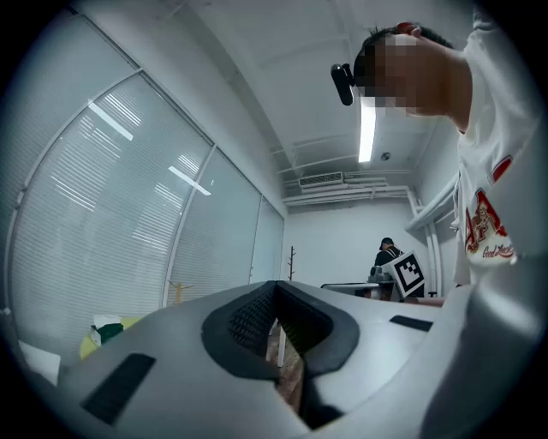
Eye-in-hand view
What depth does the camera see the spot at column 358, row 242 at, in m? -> 2.356 m.
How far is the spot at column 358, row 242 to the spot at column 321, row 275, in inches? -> 40.1 in.
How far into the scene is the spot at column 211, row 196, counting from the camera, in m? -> 1.196 m.
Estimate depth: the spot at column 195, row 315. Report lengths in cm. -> 6.2 cm.
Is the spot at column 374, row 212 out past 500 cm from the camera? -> No.
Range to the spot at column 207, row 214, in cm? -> 114.6 cm.
